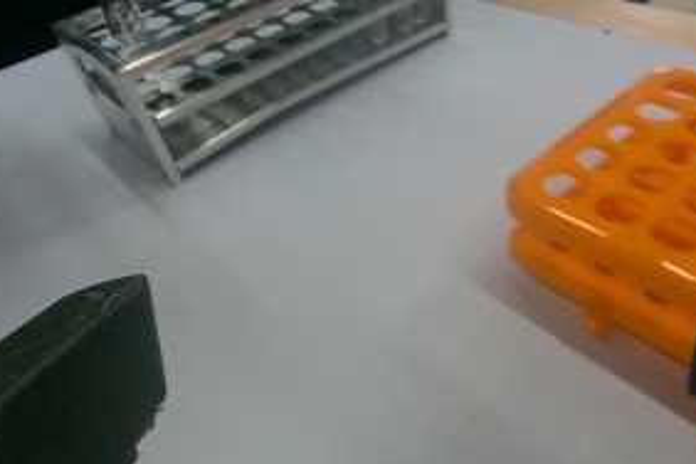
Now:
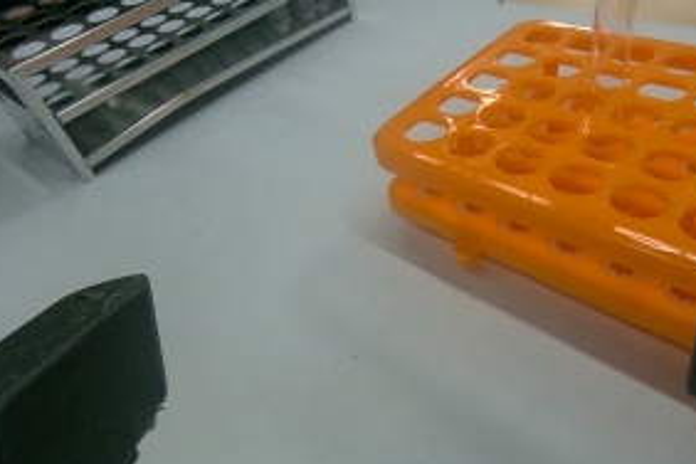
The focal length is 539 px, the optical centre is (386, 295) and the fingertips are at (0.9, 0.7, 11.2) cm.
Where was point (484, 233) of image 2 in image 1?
[619, 300]
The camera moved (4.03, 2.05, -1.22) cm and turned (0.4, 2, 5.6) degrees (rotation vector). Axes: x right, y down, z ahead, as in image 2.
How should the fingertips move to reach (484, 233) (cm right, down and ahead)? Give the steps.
Match in image 1: (619, 300)
Lens distortion: small
Corrected for the turn = (619, 300) rotated by (-0.4, -2, -5.6) degrees = (597, 282)
Shift in x = 597 − 484 = 113 px
Pixels from centre = 597 − 386 = 211 px
Depth = (focal length × move right − pixels from centre × move ahead) ÷ shift = (539 × 4.03 − 211 × (-1.22)) ÷ 113 = (2172.17 − (-257.42)) ÷ 113 = 2429.59 ÷ 113 = 21.5 cm
Right of the camera = (x − centre x) × depth ÷ focal length = (484 − 386) × 21.5 ÷ 539 = 3.9 cm
Down from the camera = (y − centre y) × depth ÷ focal length = (233 − 295) × 21.5 ÷ 539 = -2.5 cm
Offset = (right, down, depth) − fingertips = (3.9, -2.5, 21.5) − (0.9, 0.7, 11.2) = (3.0, -3.2, 10.3) cm
Is that point where the fingertips would close? no
